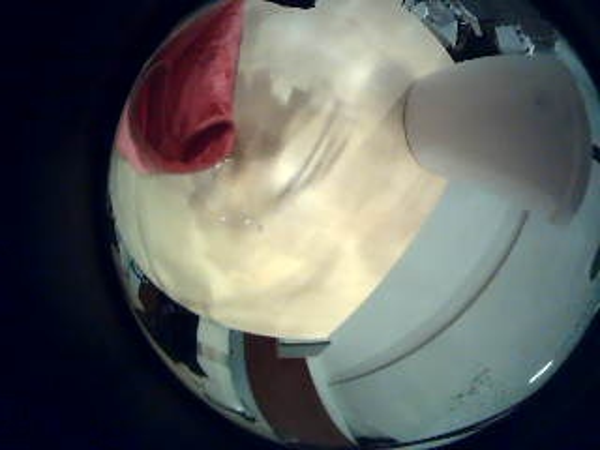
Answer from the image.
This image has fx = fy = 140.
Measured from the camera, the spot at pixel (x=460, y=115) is 9.9 cm away.
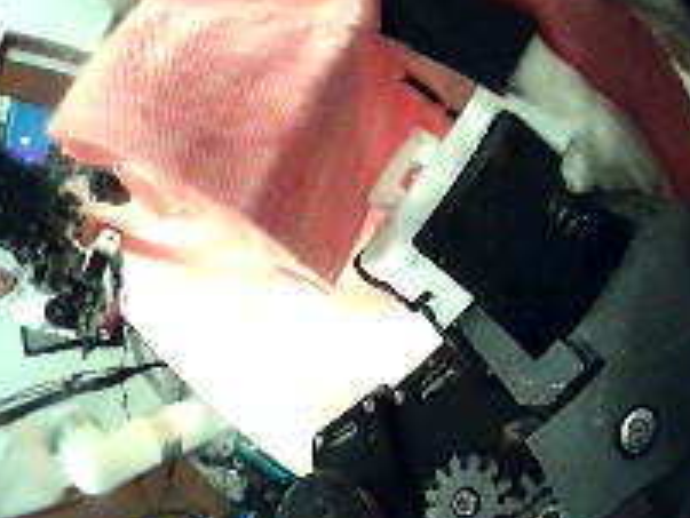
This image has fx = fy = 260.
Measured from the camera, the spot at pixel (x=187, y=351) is 42.6 cm away.
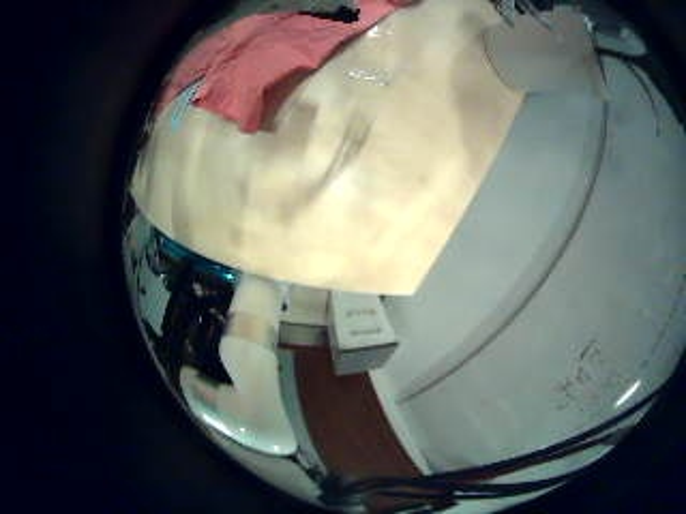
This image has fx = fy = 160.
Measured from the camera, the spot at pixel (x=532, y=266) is 54.1 cm away.
